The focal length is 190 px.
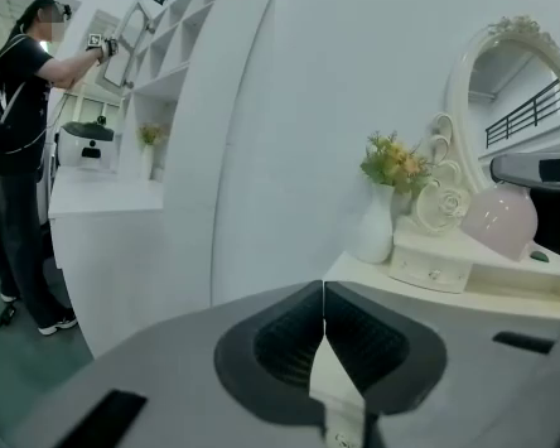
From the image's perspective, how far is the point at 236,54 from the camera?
0.610m

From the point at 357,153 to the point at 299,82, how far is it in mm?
345

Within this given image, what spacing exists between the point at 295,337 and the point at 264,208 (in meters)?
0.626

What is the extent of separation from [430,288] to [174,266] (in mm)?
819

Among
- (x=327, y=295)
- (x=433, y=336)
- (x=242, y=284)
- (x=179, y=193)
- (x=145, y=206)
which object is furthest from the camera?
(x=242, y=284)

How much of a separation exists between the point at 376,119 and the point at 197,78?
0.626 metres

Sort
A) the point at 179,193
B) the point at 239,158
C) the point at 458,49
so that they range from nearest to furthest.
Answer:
the point at 458,49
the point at 179,193
the point at 239,158

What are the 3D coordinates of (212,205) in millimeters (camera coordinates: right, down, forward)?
(-284, -74, 799)

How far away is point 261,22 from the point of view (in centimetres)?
60.6

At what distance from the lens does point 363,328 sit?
0.246 ft

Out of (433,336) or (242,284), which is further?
(242,284)

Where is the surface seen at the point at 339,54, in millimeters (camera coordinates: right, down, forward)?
(181, -570, 467)

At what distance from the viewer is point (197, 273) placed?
32.73 inches

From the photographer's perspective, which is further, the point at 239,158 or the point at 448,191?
the point at 239,158

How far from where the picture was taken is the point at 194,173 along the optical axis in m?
0.688

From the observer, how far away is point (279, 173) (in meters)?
0.646

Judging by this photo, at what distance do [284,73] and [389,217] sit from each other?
0.635 meters

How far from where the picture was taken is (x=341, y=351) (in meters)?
0.093

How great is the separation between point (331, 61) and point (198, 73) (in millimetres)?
472

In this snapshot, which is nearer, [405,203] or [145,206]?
[405,203]

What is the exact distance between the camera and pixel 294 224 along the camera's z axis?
641 mm

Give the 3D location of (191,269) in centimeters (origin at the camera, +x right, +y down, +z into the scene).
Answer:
(-37.4, 19.5, 79.7)

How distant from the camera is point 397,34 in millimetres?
349
